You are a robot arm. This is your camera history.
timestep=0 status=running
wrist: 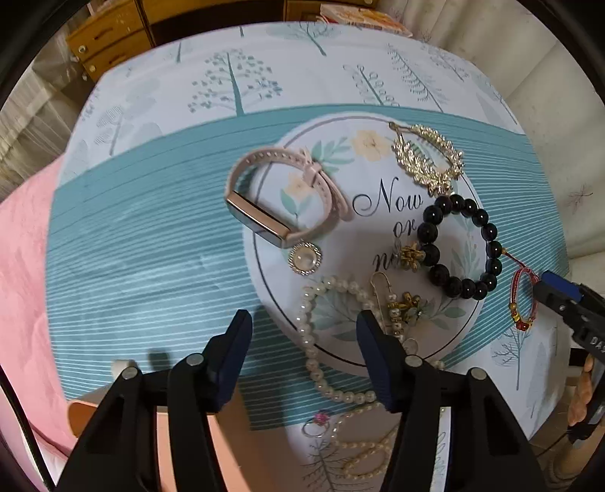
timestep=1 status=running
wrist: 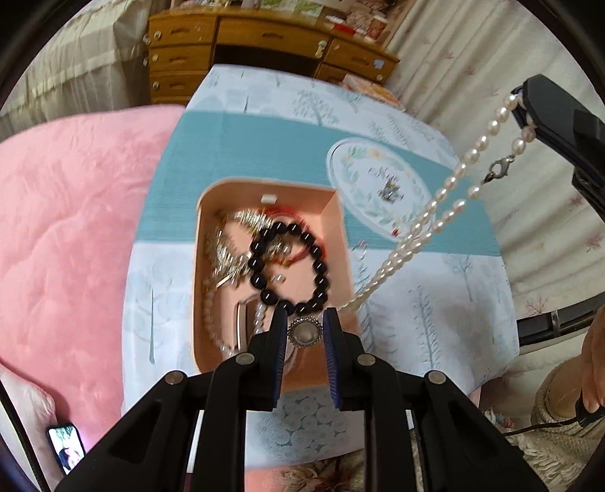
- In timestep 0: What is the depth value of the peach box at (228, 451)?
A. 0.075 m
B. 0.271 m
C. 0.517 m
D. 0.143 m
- A. 0.075 m
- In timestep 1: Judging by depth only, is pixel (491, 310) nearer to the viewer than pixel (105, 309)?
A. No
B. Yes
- A. No
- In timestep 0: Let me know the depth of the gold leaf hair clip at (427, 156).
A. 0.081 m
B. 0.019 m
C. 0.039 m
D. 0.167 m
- D. 0.167 m
